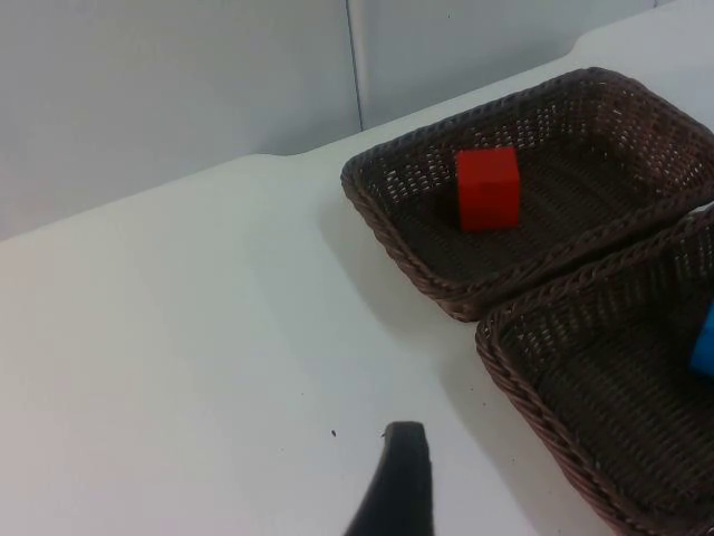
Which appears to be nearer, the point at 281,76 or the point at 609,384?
the point at 609,384

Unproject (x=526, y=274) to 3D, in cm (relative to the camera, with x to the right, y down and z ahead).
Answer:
(11.7, -0.5, 48.7)

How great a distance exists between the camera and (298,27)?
2.150 ft

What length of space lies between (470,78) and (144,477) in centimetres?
55.3

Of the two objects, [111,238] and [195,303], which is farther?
[111,238]

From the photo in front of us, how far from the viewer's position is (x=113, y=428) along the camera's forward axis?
51.8cm

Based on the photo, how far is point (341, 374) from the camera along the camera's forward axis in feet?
1.740

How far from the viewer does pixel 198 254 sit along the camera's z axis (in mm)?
636

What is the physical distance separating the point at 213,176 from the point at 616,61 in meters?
0.462

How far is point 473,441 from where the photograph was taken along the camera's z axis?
482mm

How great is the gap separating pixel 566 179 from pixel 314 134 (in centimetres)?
27.4

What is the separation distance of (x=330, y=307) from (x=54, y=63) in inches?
12.21

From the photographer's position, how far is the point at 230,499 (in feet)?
1.546

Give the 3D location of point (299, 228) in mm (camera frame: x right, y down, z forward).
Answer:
(-58, -50, 646)

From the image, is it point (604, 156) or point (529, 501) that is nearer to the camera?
point (529, 501)

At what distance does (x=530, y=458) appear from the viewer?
470 mm

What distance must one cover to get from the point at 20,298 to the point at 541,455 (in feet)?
1.524

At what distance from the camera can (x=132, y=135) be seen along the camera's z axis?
2.147 ft

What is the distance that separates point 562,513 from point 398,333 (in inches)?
7.15

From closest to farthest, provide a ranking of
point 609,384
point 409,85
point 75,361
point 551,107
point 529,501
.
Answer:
point 529,501
point 609,384
point 75,361
point 551,107
point 409,85

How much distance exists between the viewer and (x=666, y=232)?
1.673 ft

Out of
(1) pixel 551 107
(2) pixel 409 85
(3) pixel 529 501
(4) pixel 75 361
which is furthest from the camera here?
(2) pixel 409 85

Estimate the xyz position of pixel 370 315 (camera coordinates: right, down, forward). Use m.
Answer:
(0.008, 0.029, 0.567)
